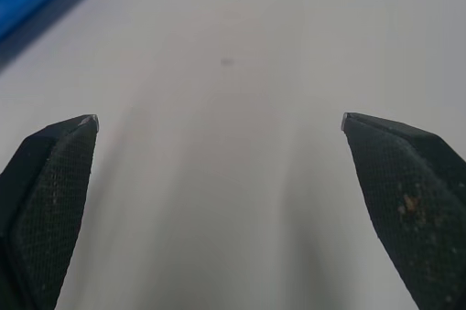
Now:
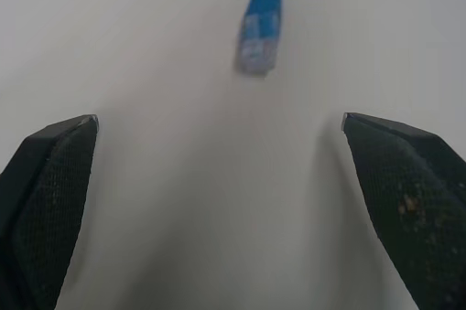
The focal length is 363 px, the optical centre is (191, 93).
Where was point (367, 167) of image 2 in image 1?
on the gripper
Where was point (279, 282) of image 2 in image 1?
out of view
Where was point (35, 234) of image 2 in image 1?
on the gripper
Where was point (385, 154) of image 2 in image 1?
on the gripper
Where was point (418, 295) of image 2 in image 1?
on the gripper
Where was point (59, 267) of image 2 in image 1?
on the gripper
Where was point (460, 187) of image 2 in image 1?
on the gripper
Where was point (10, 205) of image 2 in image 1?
on the gripper
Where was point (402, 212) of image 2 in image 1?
on the gripper
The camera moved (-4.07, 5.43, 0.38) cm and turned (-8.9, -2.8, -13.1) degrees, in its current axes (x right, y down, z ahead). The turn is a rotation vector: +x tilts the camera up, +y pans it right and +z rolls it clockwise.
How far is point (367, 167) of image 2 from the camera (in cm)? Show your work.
In image 1: it moves with the camera, so can't triangulate
Depth by eye ≈ 8.8 cm
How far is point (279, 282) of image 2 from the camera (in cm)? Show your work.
In image 1: out of view, so can't triangulate
Depth by eye ≈ 9.7 cm
